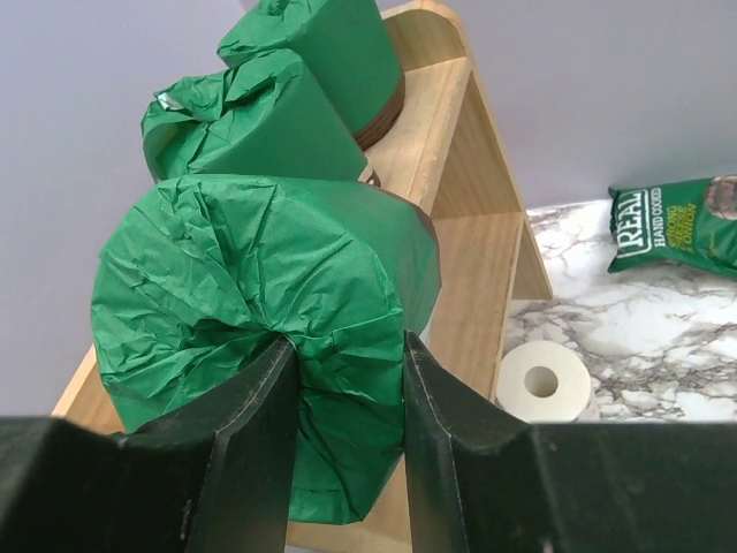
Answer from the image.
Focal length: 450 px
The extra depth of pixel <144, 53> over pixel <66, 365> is 9.2 cm.
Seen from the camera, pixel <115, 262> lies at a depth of 13.9 cm.
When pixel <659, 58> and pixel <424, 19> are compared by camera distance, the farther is pixel <659, 58>.
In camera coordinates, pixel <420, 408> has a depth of 8.2 cm.
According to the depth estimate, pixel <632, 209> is 65.4 cm from the camera.
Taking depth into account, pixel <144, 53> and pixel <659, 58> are 59.9 cm apart.
